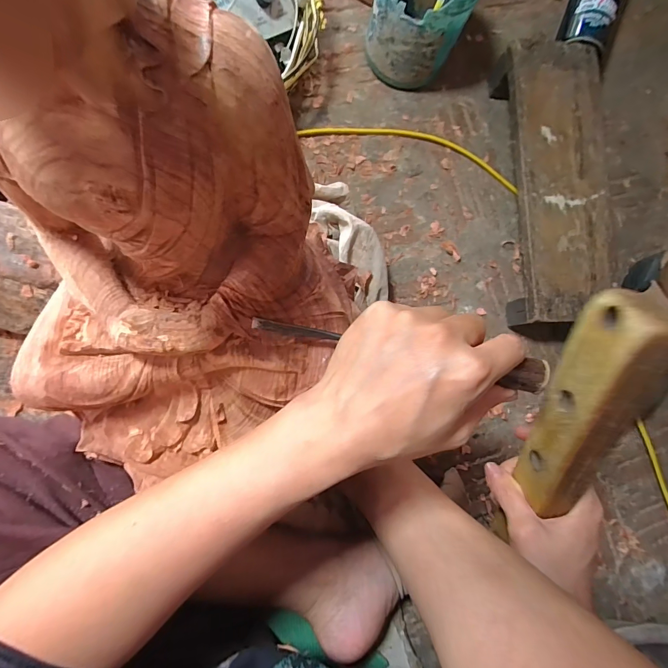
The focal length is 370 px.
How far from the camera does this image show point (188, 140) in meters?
0.143

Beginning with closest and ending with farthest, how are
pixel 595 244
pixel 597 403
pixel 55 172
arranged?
pixel 55 172 < pixel 597 403 < pixel 595 244

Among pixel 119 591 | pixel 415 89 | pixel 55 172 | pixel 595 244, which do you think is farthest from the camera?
pixel 415 89

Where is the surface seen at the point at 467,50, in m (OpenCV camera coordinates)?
(0.170, -0.363, 0.478)

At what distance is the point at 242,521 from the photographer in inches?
7.23

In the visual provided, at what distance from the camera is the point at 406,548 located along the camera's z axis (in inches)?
10.56

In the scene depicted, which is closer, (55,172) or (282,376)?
(55,172)

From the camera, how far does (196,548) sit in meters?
0.182

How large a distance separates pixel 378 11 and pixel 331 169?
0.163m

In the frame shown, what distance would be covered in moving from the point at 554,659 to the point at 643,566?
401 millimetres

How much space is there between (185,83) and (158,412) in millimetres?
198

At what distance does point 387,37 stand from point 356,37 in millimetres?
83

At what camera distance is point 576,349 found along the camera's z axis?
21.6cm

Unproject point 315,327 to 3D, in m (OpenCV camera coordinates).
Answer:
(-0.011, -0.004, 0.229)

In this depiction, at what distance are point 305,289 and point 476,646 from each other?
221 millimetres

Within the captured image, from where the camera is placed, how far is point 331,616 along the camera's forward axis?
1.123 ft

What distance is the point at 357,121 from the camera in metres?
0.461

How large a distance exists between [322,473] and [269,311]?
0.097 metres

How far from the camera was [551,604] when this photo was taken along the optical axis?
0.663ft

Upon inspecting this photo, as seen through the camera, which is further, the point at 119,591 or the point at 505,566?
the point at 505,566

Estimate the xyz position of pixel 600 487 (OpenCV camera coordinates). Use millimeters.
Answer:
(323, 187, 453)

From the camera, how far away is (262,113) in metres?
0.150
